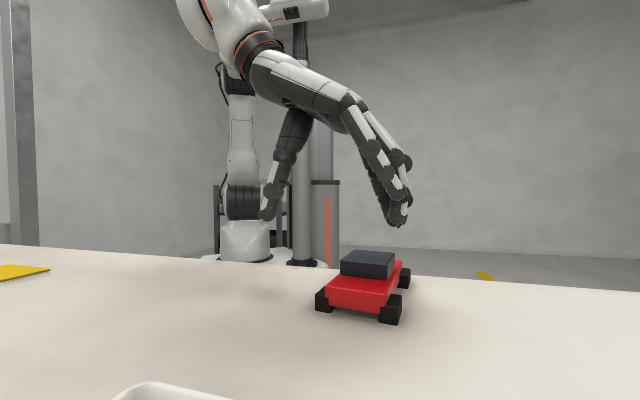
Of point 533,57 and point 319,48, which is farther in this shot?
point 319,48

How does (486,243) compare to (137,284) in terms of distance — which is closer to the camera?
(137,284)

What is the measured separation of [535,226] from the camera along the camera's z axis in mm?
4021

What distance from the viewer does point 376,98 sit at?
458.8 centimetres

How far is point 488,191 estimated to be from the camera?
13.698ft

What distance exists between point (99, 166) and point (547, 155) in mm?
5780

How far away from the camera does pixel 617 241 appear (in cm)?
376.1

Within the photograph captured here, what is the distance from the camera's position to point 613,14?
368.5cm

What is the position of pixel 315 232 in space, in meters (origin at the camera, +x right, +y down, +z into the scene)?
(-0.014, 0.100, 0.836)

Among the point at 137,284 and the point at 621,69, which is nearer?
the point at 137,284

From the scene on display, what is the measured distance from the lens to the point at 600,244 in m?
3.814

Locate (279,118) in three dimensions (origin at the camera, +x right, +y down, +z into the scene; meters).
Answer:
(-0.762, -1.533, 5.089)

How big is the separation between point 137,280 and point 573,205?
17.195 ft

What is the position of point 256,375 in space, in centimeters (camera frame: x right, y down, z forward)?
(-4.2, 11.6, 17.9)

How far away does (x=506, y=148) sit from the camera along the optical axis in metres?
4.089

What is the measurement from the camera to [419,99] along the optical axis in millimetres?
4401

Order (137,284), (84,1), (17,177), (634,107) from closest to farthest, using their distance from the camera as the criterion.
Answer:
(137,284) → (17,177) → (84,1) → (634,107)

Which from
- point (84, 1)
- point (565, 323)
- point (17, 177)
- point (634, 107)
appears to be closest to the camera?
point (565, 323)

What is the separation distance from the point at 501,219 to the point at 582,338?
4686 millimetres

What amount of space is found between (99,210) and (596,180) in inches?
248.74

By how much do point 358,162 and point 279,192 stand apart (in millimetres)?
4464

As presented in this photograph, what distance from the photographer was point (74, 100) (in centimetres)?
266.5

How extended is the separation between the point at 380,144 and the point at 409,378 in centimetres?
20.0
